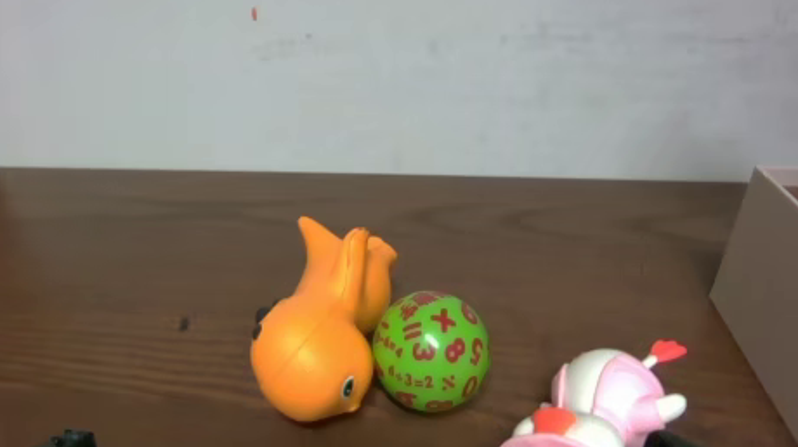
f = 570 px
1. To put the orange toy on the opposite side of the green ball in the camera's view, should it be moved left or right?
Right
2. Suppose the robot picks up the orange toy, then the green ball. Which way does its hand move between the picks, left or right?
Right
